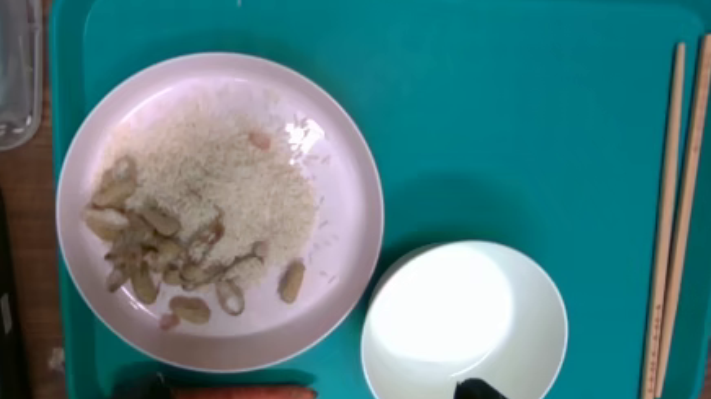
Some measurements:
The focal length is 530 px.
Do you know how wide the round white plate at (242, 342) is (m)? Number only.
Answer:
0.185
